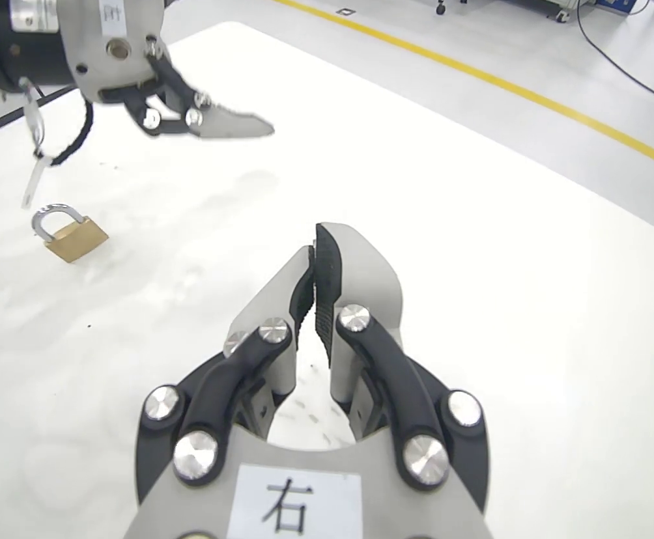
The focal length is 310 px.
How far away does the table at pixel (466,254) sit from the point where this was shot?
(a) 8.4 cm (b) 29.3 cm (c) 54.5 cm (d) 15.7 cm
b
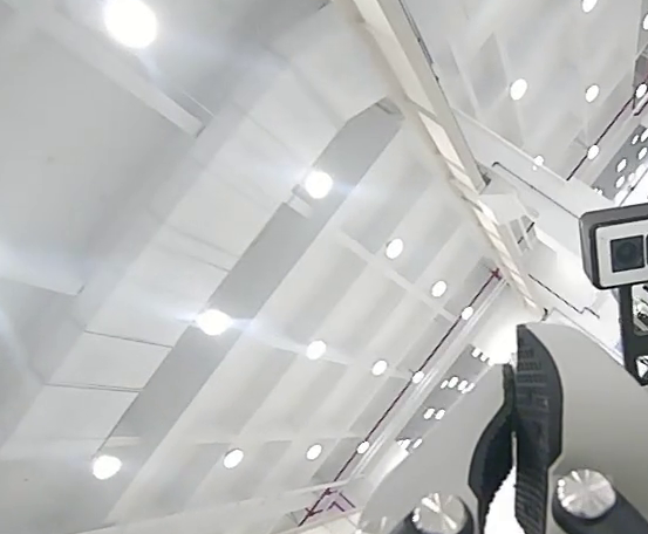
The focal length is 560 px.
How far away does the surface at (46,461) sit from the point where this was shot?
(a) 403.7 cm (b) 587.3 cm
a
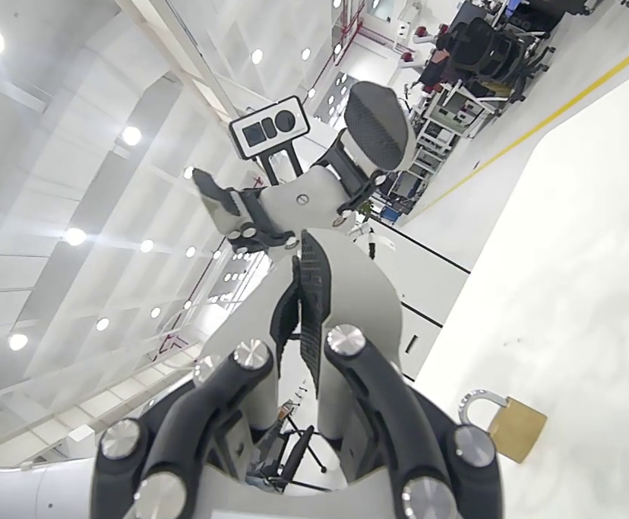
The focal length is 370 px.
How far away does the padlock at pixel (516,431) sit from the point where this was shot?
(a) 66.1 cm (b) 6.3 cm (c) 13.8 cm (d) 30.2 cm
d
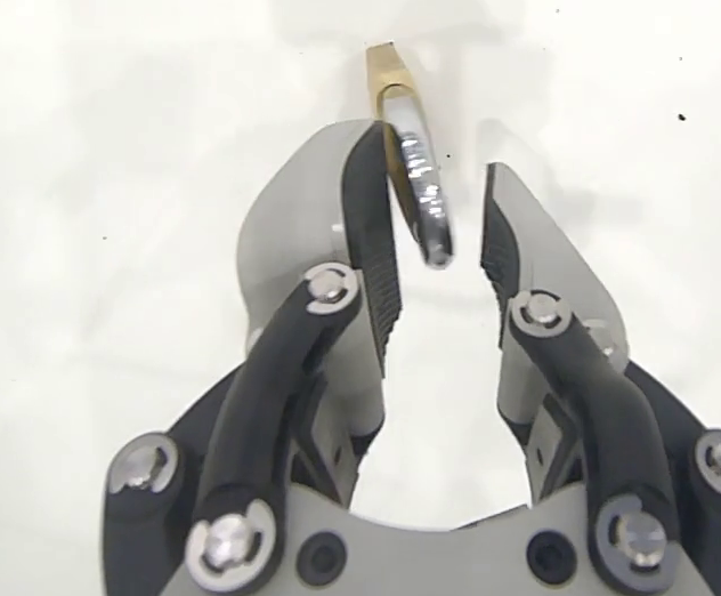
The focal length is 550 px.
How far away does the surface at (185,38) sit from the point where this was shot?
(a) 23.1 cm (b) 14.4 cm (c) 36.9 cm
b
